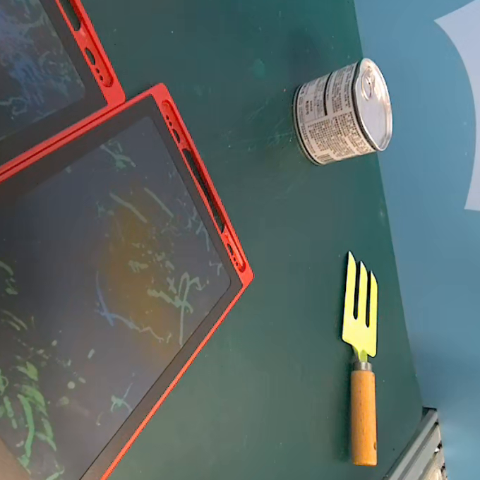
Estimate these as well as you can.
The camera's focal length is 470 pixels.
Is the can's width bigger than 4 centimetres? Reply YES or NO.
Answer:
YES
